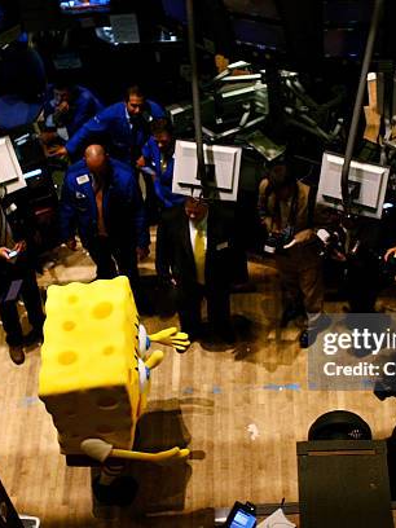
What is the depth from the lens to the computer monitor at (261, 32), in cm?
585.9
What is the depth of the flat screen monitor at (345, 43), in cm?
570.7
